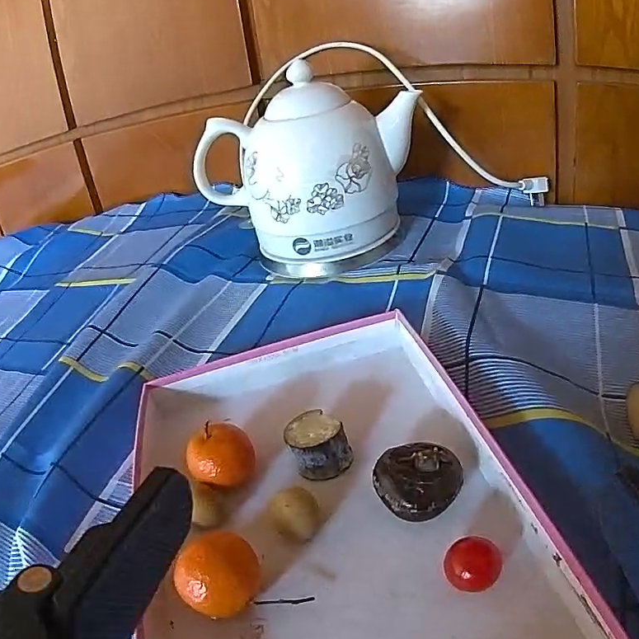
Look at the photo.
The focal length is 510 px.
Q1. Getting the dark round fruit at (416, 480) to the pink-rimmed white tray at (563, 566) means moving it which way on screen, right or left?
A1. right

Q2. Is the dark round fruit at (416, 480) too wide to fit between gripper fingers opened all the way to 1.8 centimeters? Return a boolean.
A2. true

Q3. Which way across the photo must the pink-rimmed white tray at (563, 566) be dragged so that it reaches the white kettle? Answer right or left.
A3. left

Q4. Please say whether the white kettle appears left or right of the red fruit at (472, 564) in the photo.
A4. left

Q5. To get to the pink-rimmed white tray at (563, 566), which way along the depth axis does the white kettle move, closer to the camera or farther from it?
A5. closer

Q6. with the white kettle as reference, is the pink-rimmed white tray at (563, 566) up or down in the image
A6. down

